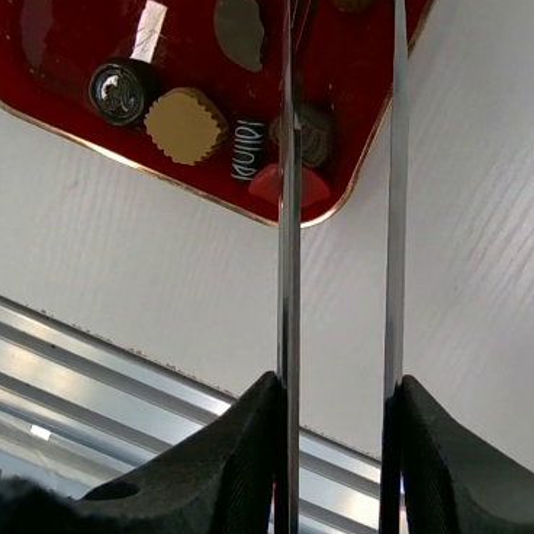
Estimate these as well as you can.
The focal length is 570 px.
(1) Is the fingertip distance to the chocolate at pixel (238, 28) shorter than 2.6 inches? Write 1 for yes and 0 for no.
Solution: 0
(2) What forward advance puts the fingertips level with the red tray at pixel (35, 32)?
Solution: 6.2 inches
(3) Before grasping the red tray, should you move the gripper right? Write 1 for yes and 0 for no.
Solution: 0
